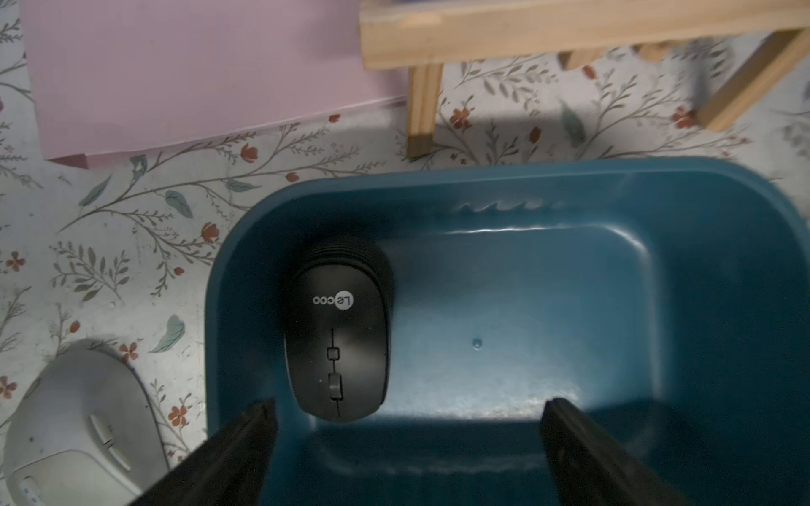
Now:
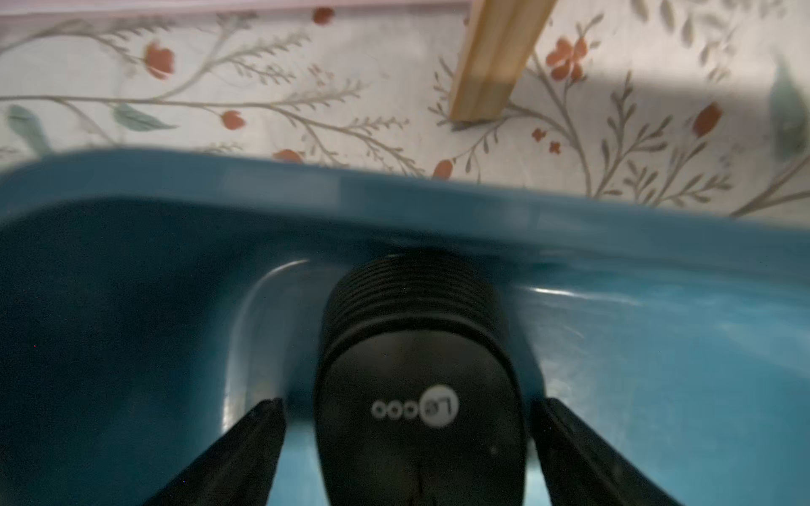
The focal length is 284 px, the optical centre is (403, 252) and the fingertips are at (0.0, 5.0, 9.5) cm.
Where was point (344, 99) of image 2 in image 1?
[350, 156]
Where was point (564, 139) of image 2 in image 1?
[466, 156]
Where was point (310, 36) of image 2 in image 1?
[329, 128]
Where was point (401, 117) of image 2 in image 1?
[382, 160]
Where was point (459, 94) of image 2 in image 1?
[408, 144]
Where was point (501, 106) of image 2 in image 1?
[430, 145]
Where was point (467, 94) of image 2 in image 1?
[412, 143]
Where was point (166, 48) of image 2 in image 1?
[252, 147]
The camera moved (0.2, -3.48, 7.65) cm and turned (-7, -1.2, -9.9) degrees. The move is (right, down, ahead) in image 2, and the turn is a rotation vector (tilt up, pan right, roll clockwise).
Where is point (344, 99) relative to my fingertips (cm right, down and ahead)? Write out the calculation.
Match in image 1: (350, 156)
Lens distortion: small
With the camera's turn undone = (350, 156) rotated by (7, 1.2, 9.9) degrees = (375, 108)
Shift in x = 375 - 344 = 31 px
Pixels from centre = 375 - 403 = -28 px
Depth = (focal length × move right - pixels from centre × move ahead) / shift = (284 × 0.2 - (-28) × 7.65) / 31 = (56.8 - (-214.2)) / 31 = 271 / 31 = 8.7 cm
Right of the camera ≈ -1.8 cm
Down from the camera ≈ -4.4 cm
Offset = (right, down, depth) - fingertips = (-1.8, -4.4, 8.7) - (0.0, 5.0, 9.5) = (-1.8, -9.4, -0.8) cm
Between the fingers? no
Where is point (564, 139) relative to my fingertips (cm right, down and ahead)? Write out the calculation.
Match in image 1: (466, 156)
Lens distortion: small
With the camera's turn undone = (466, 156) rotated by (7, 1.2, 9.9) degrees = (495, 129)
Shift in x = 495 - 564 = -69 px
Pixels from centre = 495 - 403 = 92 px
Depth = (focal length × move right - pixels from centre × move ahead) / shift = (284 × 0.2 - 92 × 7.65) / (-69) = (56.8 - 703.8) / (-69) = -647 / (-69) = 9.4 cm
Right of the camera ≈ 5.3 cm
Down from the camera ≈ -3.5 cm
Offset = (right, down, depth) - fingertips = (5.3, -3.5, 9.4) - (0.0, 5.0, 9.5) = (5.3, -8.5, -0.1) cm
Between the fingers? no
